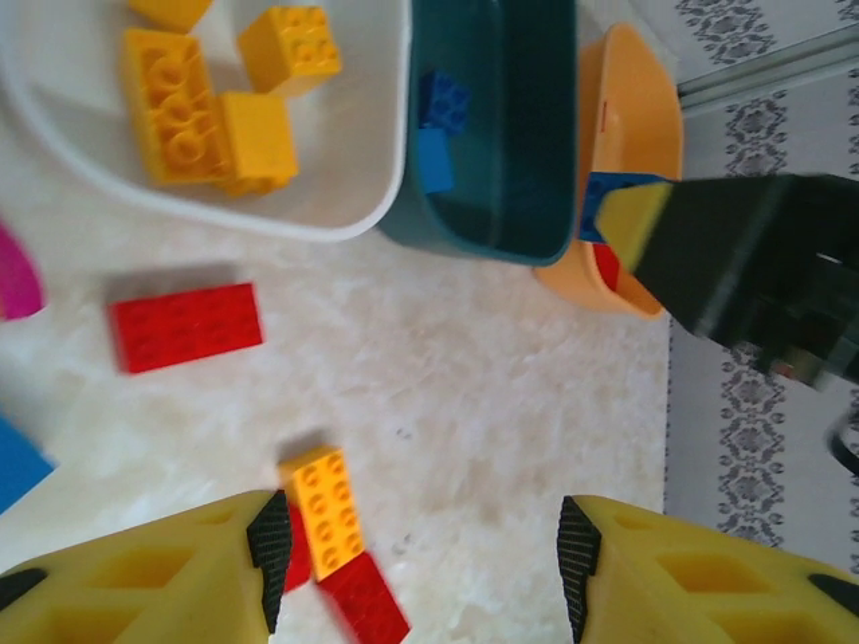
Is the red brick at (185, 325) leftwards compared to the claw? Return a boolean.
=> True
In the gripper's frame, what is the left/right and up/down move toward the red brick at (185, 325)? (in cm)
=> 11 centimeters to the left; 3 centimeters down
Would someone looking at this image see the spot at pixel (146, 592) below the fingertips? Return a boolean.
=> True
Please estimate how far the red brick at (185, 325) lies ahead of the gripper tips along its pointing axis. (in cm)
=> 14 centimeters
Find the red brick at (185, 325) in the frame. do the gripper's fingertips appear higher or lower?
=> Lower
